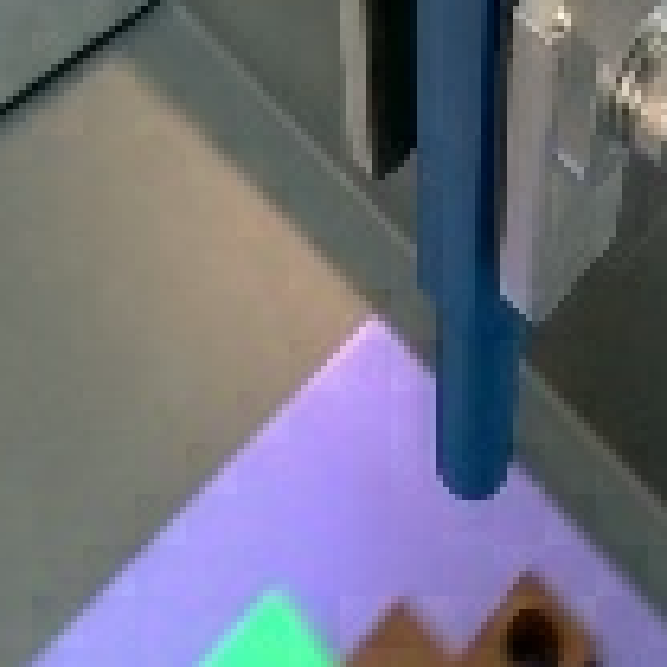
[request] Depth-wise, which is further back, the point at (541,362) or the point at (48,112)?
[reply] the point at (48,112)
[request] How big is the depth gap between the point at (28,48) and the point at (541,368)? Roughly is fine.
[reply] about 10 cm
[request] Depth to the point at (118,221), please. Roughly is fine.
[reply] about 49 cm
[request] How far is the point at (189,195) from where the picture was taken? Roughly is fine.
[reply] about 50 cm
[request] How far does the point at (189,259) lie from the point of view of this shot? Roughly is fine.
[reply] about 48 cm
